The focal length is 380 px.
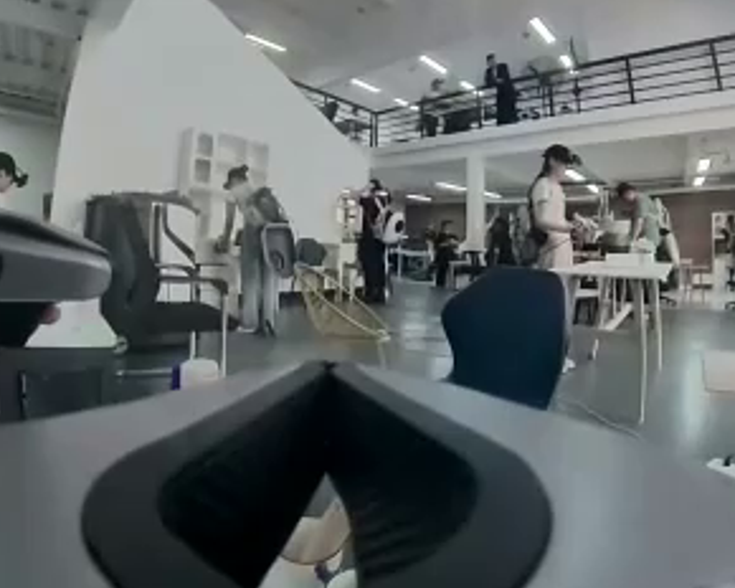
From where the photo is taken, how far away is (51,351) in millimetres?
1046

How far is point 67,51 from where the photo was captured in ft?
9.158

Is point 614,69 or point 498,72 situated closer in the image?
point 614,69

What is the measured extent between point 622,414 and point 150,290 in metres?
2.440

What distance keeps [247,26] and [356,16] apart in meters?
2.426

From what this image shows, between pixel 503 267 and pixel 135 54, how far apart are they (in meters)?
3.543

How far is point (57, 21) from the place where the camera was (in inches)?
78.56

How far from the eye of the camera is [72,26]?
209.6cm

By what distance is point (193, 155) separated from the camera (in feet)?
11.241

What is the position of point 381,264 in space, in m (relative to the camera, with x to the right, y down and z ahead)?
(0.185, -0.373, 5.027)

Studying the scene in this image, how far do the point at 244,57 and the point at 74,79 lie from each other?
2198 millimetres

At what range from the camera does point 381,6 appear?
21.453 feet

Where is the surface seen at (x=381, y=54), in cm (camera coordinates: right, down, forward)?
(35.7, -476.5, 664.0)

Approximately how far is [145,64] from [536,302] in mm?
3751

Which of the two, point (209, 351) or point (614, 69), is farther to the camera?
point (614, 69)

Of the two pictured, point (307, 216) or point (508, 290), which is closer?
point (508, 290)

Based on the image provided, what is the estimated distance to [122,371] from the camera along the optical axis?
2029 mm

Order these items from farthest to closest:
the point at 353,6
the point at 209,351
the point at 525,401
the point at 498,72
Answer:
1. the point at 353,6
2. the point at 498,72
3. the point at 209,351
4. the point at 525,401

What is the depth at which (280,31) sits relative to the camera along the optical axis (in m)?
6.638

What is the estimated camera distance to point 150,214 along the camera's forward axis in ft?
7.295

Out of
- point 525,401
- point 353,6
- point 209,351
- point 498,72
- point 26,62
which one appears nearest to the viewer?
point 525,401

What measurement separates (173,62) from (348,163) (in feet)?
9.167

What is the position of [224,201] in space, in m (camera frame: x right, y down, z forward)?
(-1.520, -0.930, 3.778)
